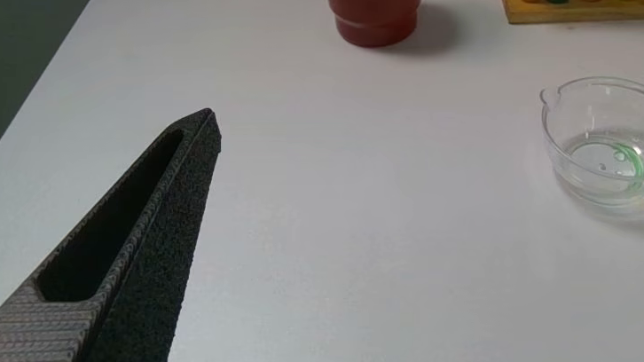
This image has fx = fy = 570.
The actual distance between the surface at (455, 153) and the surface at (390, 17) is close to 13.4 cm.
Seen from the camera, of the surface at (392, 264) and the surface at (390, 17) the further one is the surface at (390, 17).
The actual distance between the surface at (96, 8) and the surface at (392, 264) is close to 39.1 cm.
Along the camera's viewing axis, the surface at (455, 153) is 38.0 cm out.
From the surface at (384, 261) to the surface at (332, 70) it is 18.1 cm.
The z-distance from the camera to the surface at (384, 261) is 33.4 cm.
